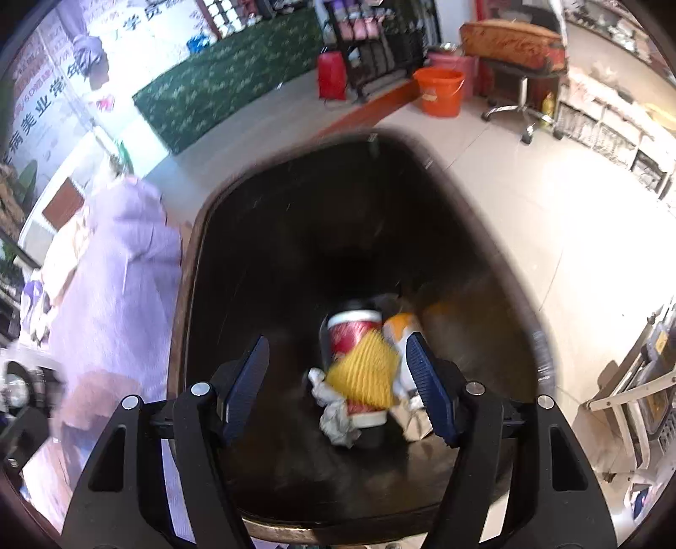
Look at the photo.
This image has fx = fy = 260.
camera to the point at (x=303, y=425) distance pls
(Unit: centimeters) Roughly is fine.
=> 29
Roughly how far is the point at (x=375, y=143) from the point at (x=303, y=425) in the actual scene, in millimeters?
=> 333
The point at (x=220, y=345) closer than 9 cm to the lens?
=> nope
